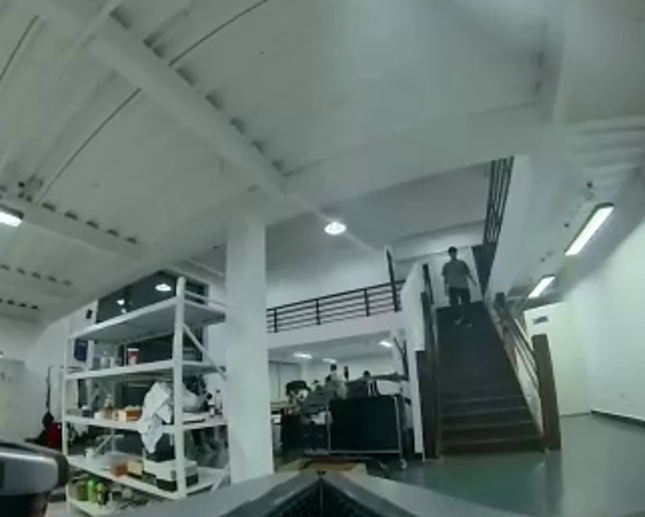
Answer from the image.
Prompt: please estimate depth for the staircase at (481, 389)
Response: 3.83 metres.

Prompt: Find the depth of the spot at (487, 129).
Response: 1.97 metres.

Prompt: Compared with the spot at (535, 159), is the spot at (559, 497) farther from the camera?
Response: No.

Prompt: Camera-to-spot at (233, 91) range?
Response: 1.77 metres.

Prompt: The staircase at (481, 389) from the spot at (535, 159), distance?
Response: 3.24 metres.

Prompt: What's the distance between the spot at (289, 269) and the spot at (509, 97)?
Response: 8.31 metres.

Prompt: Is distance camera to the spot at (85, 155) smaller than 4 metres?
Response: Yes.

